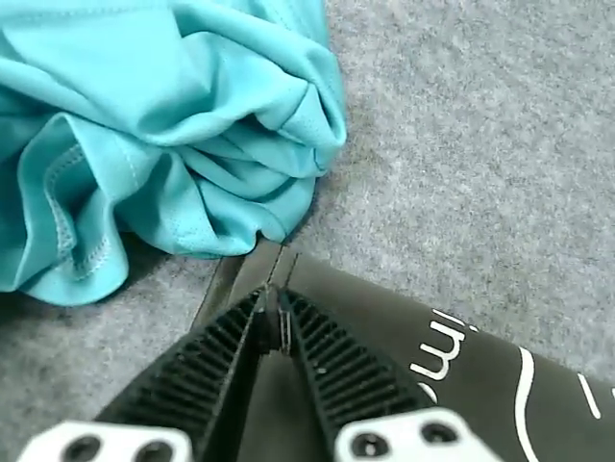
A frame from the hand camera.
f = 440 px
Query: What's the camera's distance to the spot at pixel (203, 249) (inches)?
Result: 6.0 in
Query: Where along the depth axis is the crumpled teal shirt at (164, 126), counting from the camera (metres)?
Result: 0.137 m
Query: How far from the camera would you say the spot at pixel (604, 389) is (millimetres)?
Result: 149 mm
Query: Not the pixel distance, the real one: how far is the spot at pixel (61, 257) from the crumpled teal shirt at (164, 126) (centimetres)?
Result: 5.9 cm
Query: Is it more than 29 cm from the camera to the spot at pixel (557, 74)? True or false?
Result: false
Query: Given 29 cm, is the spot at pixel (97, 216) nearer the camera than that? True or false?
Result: true
